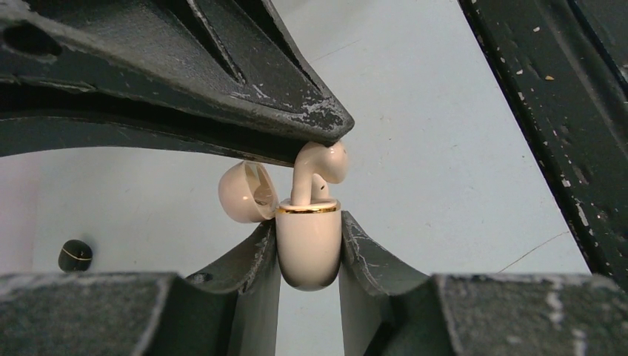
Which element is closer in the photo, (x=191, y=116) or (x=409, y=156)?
(x=191, y=116)

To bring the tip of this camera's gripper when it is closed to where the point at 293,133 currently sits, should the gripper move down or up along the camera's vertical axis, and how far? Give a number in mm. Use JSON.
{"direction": "up", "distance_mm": 32}

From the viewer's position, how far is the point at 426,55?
0.30 metres

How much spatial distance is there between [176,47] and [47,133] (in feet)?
0.16

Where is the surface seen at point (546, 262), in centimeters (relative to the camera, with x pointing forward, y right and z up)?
(22.7, 16.6, -6.1)

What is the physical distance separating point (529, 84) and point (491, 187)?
0.288 feet

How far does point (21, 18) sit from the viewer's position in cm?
6.5

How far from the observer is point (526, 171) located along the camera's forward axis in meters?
0.24

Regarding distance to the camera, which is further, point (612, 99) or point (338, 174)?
point (612, 99)

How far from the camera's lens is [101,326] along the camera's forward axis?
3.1cm

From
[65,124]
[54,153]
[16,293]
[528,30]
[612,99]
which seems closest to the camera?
[16,293]

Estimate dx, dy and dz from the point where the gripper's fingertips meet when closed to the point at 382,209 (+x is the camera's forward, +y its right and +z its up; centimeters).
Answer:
(13.7, 6.1, -0.9)

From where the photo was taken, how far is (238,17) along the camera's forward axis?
0.10 meters

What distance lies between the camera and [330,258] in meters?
0.10

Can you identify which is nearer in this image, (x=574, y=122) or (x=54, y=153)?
(x=574, y=122)

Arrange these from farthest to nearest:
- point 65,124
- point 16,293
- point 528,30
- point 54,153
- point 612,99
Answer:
point 54,153 → point 528,30 → point 612,99 → point 65,124 → point 16,293

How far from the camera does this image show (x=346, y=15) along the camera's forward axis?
0.35m

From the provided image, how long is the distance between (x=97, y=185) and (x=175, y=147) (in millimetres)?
477

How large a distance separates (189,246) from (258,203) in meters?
0.31

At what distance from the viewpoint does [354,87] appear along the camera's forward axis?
0.33 meters

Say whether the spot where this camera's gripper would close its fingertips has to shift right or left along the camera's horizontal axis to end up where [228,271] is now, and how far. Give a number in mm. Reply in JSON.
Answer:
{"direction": "left", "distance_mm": 21}

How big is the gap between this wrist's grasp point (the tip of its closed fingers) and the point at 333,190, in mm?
163

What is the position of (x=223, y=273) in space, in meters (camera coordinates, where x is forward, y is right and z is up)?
(0.079, -0.023, -0.024)

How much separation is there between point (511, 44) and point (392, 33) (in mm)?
109

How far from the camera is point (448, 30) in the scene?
0.30 metres

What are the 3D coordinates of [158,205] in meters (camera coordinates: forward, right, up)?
(0.414, -0.206, -0.036)

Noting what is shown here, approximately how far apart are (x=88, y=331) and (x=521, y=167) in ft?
0.93
